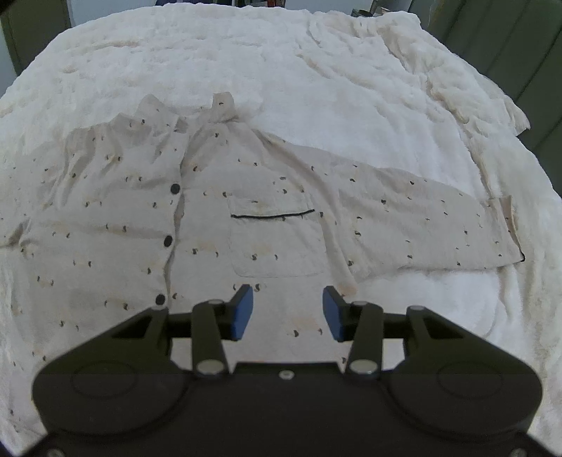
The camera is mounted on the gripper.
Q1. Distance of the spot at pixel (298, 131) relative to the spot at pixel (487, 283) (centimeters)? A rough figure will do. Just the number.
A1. 45

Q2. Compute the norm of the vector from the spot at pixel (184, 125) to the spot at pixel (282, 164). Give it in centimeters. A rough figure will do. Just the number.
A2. 20

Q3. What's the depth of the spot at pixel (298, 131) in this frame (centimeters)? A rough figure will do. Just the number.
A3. 47

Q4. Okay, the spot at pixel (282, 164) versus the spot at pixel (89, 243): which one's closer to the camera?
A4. spot at pixel (89, 243)

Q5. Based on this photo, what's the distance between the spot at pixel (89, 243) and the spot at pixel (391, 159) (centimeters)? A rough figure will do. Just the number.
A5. 53

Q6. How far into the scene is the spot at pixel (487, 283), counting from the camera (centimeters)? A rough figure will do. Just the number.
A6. 37

